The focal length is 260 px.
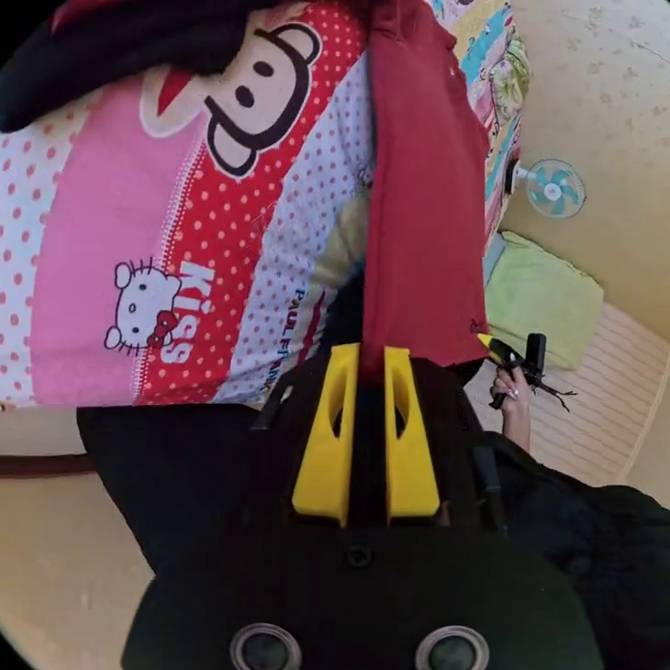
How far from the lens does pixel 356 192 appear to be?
0.48 meters

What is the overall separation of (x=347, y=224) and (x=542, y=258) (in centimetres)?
306.4

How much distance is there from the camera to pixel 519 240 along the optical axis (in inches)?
97.56

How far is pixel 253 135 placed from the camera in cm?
29.9

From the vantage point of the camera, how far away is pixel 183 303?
326mm

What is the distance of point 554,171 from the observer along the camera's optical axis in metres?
1.19

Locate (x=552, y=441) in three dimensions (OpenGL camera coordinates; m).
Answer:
(2.666, -1.298, -2.297)

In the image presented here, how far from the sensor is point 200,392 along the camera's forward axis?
1.359ft

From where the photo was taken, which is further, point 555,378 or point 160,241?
point 555,378

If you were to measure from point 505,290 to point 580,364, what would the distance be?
1390mm

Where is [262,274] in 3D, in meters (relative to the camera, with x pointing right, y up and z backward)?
(-0.121, 0.100, -0.425)

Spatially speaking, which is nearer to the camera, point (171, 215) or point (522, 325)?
point (171, 215)

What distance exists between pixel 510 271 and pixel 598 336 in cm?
148.8

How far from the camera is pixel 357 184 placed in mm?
473

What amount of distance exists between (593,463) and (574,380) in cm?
122.8

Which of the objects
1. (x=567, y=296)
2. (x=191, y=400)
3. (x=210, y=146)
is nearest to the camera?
(x=210, y=146)

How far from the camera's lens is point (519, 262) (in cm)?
245.5

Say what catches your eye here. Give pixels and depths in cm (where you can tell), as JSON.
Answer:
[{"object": "black garment", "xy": [128, 42]}, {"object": "red long sleeve", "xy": [427, 180]}, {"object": "green cushion", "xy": [541, 299], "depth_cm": 232.0}, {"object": "small fan", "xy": [552, 189], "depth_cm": 126.3}, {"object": "cartoon-print bedcover", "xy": [110, 253]}]
